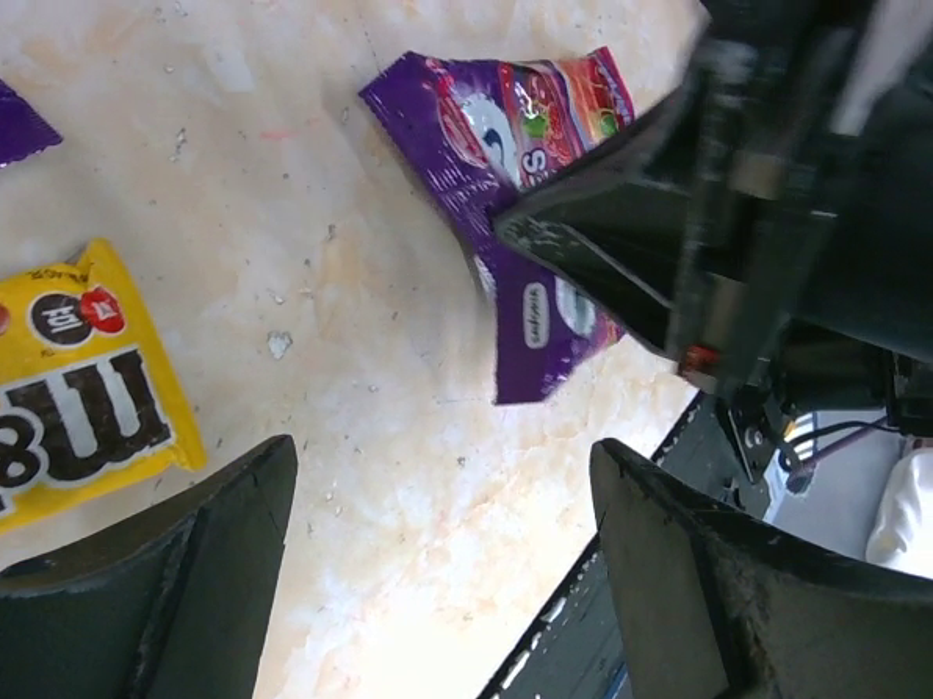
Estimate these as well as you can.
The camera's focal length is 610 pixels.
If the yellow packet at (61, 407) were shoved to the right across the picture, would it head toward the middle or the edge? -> the middle
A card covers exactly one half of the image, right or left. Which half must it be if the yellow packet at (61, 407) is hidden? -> left
